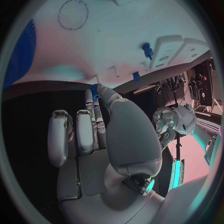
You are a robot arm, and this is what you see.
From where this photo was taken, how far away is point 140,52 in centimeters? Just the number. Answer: 8.8
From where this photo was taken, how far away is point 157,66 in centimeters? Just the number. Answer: 13.7
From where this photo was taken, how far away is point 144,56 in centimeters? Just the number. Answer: 9.9
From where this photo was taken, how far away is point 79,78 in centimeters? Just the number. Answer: 11.0
